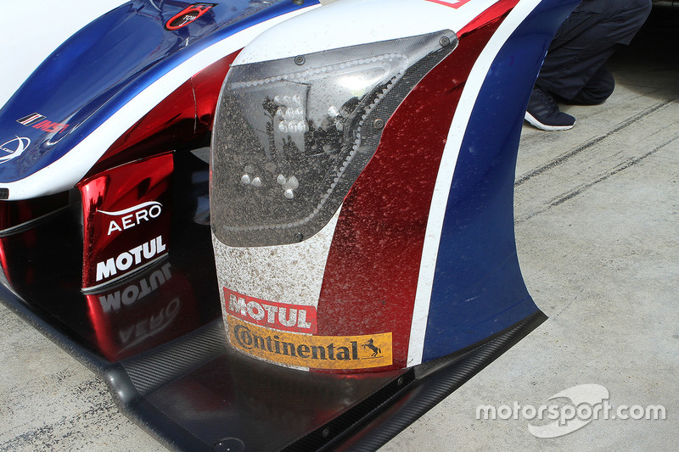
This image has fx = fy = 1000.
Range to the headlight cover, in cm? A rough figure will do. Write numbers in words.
One hundred fifty-four centimetres.
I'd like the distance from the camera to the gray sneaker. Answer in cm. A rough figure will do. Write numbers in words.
Three hundred one centimetres.
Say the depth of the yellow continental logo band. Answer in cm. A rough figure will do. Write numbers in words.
One hundred sixty-nine centimetres.
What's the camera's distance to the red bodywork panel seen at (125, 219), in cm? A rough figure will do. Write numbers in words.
Two hundred three centimetres.
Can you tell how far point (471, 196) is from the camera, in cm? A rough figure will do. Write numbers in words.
One hundred sixty-six centimetres.
